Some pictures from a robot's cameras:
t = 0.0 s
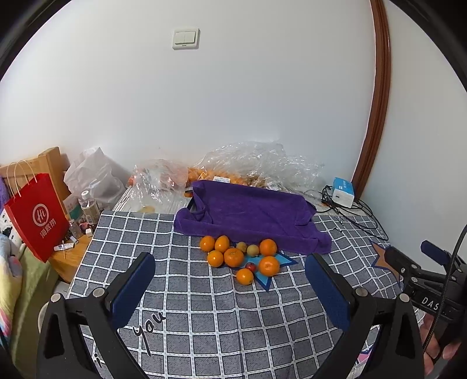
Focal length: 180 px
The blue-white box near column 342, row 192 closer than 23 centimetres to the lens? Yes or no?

No.

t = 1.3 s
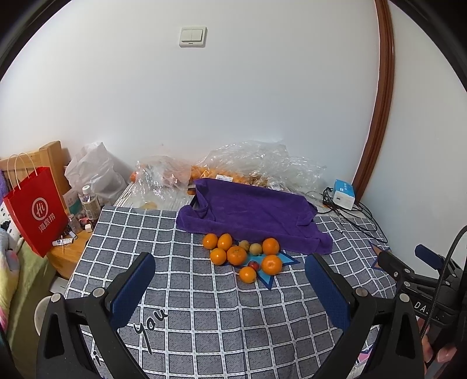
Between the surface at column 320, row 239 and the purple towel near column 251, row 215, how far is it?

Straight line: 19.7 centimetres.

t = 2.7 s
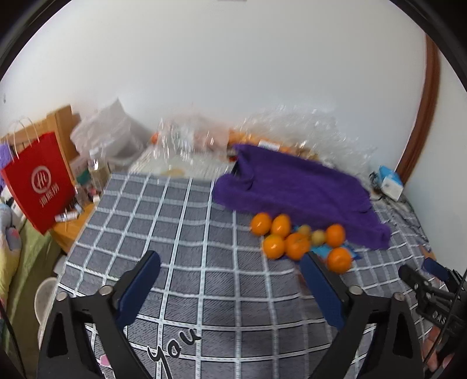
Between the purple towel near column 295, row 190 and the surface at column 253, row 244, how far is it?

It's about 17.5 centimetres.

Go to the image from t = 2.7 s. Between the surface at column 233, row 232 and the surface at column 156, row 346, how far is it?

Around 19.8 centimetres, point to point.

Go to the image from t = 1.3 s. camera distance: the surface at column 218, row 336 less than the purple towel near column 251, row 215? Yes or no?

Yes.

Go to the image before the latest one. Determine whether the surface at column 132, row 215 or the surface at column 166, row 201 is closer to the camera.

The surface at column 132, row 215, it seems.

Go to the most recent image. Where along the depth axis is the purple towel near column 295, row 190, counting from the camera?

Around 37.1 centimetres.

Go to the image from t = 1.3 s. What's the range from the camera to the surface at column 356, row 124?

59.0 centimetres.

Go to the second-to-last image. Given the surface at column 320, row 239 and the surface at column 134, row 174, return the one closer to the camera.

The surface at column 320, row 239 is closest.

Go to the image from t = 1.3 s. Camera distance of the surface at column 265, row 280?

32.7 centimetres.

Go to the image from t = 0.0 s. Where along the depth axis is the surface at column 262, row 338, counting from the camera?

22.8 centimetres.

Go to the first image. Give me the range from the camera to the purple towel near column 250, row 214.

It's about 50.0 centimetres away.

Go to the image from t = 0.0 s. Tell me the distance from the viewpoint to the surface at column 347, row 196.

57.6 centimetres from the camera.

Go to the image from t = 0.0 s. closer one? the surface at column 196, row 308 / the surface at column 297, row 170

The surface at column 196, row 308, I think.

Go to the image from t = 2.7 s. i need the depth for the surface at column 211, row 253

Approximately 24.2 centimetres.

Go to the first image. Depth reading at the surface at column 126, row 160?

The depth is 64.5 centimetres.

